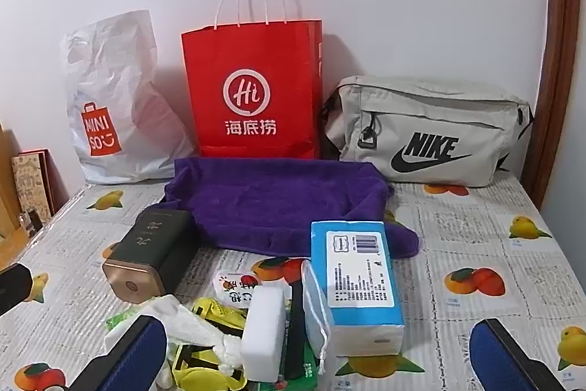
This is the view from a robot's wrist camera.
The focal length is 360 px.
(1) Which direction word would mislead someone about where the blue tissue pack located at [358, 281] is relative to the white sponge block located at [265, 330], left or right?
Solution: left
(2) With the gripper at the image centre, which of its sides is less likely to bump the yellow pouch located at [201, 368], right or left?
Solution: right
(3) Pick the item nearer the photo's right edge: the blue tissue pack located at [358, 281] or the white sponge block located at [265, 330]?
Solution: the blue tissue pack
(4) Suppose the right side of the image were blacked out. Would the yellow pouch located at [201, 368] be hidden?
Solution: no
